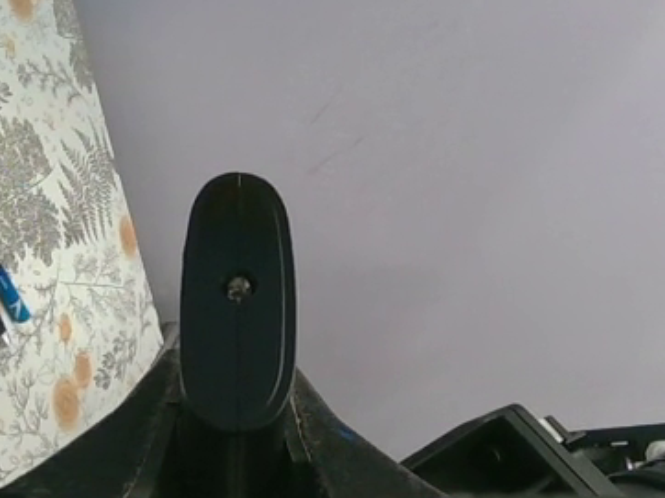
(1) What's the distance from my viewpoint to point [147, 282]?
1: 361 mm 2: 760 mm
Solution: 2
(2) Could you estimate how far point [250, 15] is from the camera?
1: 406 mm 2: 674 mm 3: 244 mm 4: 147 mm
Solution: 2
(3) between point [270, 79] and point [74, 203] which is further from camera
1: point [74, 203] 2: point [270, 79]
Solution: 2
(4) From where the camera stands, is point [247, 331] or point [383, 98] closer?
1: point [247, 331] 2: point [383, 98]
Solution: 1
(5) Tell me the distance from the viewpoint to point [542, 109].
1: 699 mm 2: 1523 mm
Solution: 1
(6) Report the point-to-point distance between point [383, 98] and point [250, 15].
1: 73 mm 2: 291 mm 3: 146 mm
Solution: 3
